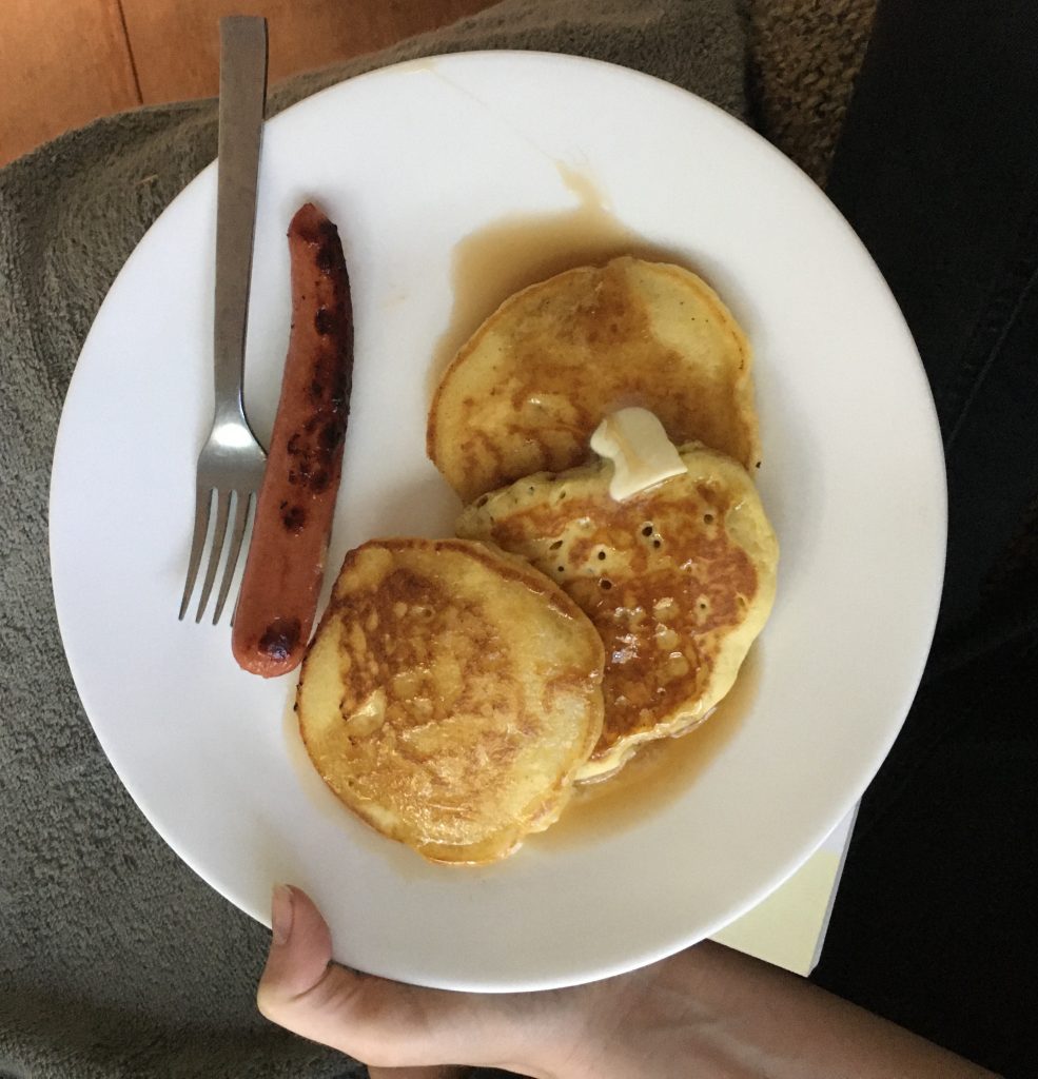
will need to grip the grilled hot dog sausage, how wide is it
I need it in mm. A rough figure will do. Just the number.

21

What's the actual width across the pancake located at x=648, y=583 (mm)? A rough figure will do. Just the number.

79

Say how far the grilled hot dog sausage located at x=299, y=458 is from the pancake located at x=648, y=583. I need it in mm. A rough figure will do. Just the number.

108

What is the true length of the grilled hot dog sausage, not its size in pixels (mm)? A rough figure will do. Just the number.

138

